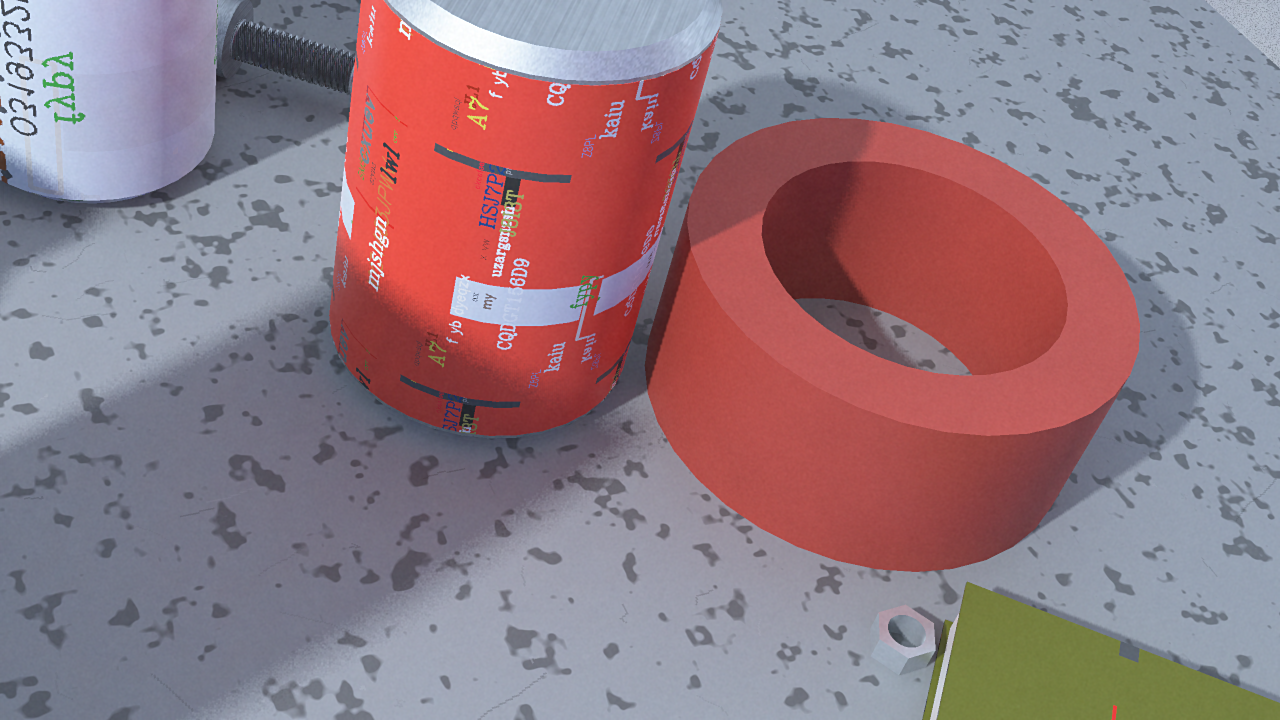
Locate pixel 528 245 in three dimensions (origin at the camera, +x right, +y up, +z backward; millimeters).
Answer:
(-23, 24, -332)

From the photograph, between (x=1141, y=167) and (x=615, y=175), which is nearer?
(x=615, y=175)

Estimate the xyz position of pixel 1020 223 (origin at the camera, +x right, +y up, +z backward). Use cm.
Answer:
(9.6, 3.4, -40.2)

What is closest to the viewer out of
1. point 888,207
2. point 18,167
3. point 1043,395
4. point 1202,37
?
point 1043,395

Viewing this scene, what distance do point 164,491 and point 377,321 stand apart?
0.194 feet

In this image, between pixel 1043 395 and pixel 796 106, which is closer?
pixel 1043 395

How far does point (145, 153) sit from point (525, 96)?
5.35 inches

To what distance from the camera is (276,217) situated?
41.8 centimetres

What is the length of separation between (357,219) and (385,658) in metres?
0.10

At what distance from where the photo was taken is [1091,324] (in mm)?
379

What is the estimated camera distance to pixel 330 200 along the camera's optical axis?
427 mm

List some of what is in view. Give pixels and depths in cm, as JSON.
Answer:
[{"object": "can", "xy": [508, 200], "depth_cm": 32.3}]

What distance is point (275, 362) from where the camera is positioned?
1.251 feet

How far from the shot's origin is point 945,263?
1.391ft

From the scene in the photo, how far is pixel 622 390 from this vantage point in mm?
399

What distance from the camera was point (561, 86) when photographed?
30.4cm

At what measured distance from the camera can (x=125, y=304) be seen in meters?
0.39

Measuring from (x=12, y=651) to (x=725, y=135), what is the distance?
26.1cm
